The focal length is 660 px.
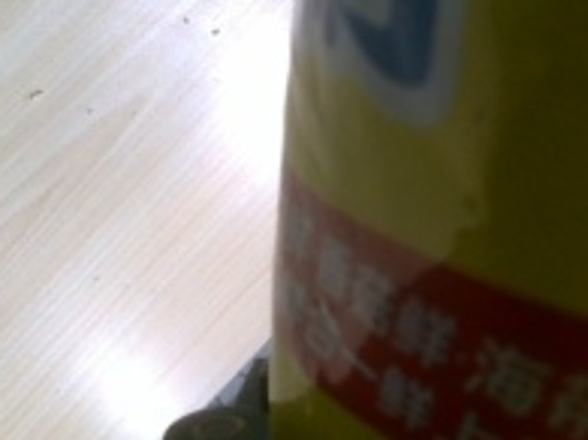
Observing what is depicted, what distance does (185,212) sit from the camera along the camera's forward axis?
36.0cm

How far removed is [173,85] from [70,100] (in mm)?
45

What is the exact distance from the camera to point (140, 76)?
0.267m

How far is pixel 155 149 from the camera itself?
30.6 centimetres

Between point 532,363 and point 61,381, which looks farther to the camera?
point 61,381

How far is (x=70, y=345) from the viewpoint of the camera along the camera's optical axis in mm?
377

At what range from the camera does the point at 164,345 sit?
460 millimetres

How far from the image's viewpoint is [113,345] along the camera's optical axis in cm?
41.1

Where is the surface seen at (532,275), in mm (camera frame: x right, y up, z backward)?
(18, -4, -47)

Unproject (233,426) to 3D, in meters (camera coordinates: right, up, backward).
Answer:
(-0.007, -0.025, -0.081)

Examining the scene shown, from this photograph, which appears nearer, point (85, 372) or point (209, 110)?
point (209, 110)

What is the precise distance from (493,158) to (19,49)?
207mm

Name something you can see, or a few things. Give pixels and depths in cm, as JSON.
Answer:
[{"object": "bag", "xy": [493, 290], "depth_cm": 4.9}]

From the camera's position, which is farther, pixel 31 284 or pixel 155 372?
pixel 155 372

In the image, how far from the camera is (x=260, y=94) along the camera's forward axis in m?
0.330

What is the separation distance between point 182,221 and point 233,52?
10.7 cm

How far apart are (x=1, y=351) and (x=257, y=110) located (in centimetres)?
17.0

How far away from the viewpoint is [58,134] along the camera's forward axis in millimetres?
261
